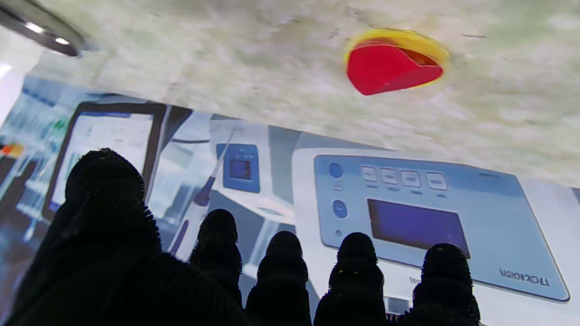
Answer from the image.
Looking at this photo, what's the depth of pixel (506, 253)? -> 0.421m.
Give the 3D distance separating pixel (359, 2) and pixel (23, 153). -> 1.071m.
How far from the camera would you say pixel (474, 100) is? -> 0.270m.
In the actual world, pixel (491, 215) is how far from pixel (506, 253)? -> 0.053m.
